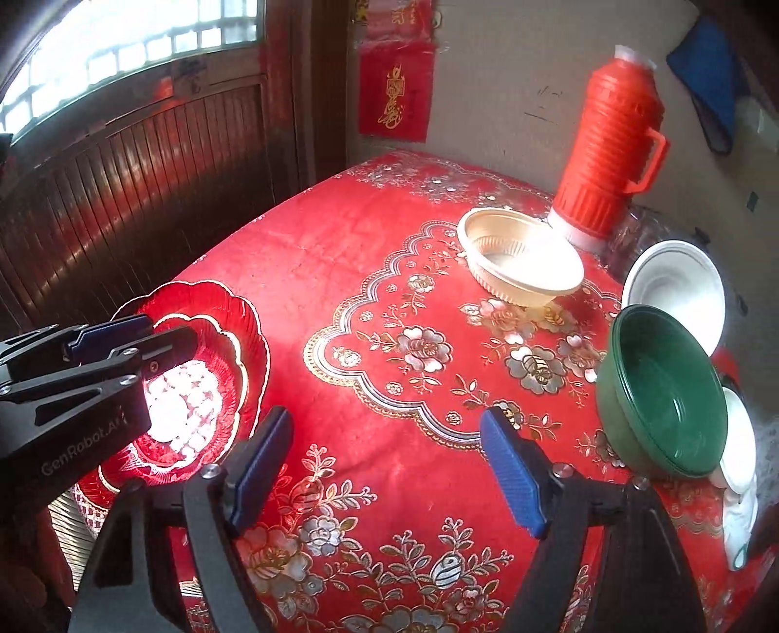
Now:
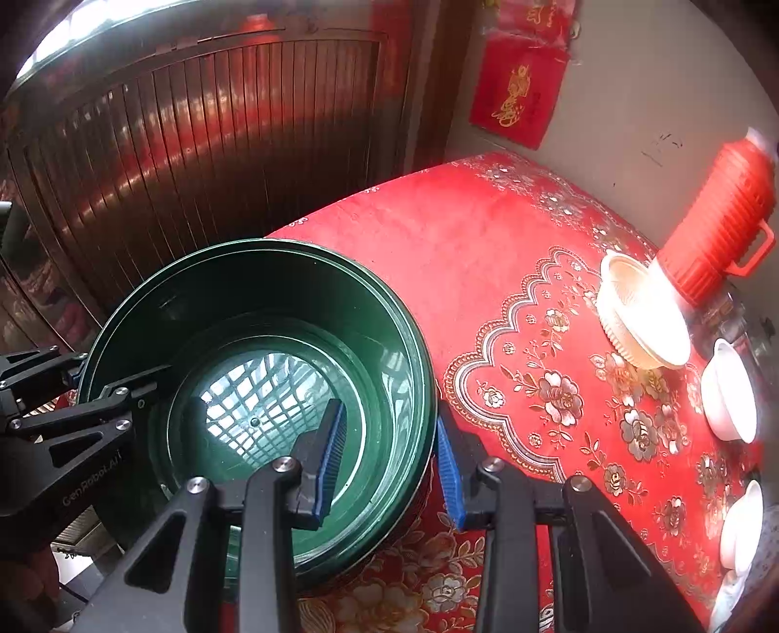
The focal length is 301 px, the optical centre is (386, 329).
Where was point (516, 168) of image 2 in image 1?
[402, 163]
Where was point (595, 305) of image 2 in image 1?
[467, 261]
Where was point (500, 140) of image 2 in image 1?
[390, 143]
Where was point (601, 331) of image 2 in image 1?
[474, 282]
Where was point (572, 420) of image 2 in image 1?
[438, 366]
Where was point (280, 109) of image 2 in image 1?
[184, 167]
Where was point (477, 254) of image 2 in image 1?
[343, 248]
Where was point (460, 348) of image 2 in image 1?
[320, 326]
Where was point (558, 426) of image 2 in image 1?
[420, 373]
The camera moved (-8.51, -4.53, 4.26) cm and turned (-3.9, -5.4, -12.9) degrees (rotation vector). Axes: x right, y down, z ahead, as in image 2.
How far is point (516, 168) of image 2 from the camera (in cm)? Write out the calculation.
Same point in image 1: (402, 163)
Lens distortion: too large to triangulate
Depth ≈ 46.9 cm
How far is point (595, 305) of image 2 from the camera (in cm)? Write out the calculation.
Same point in image 1: (467, 261)
Lens distortion: too large to triangulate
Depth ≈ 27.0 cm
